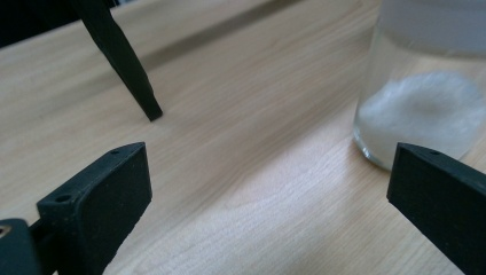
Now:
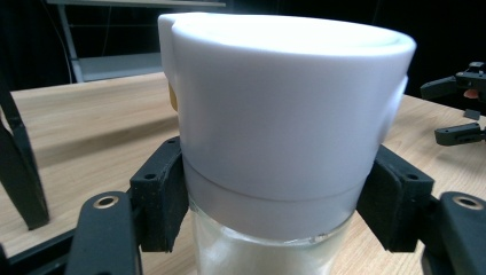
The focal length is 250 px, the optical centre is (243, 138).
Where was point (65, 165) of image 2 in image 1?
[156, 71]
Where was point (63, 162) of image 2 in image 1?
[153, 69]
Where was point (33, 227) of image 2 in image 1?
[152, 118]
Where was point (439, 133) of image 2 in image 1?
out of view
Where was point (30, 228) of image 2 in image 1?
[150, 119]
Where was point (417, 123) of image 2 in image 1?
out of view
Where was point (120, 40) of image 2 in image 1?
out of view
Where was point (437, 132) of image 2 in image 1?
out of view
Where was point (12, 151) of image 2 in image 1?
[124, 45]
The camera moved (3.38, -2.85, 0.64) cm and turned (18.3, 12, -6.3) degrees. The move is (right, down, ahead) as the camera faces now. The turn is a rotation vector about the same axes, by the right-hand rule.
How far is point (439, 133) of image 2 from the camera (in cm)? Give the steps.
In image 1: out of view, so can't triangulate
Depth by eye ≈ 28.5 cm
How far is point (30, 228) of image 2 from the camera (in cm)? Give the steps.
In image 1: (150, 119)
Lens distortion: small
Without the rotation = (150, 119) rotated by (-18.3, -12, 6.3) degrees = (80, 188)
Shift in x = 80 - 30 = 50 px
Pixels from centre = 80 - 243 = -163 px
Depth = (focal length × move right - pixels from centre × move ahead) / shift = (250 × 3.38 - (-163) × 0.64) / 50 = (845 - (-104.32)) / 50 = 949.32 / 50 = 19.0 cm
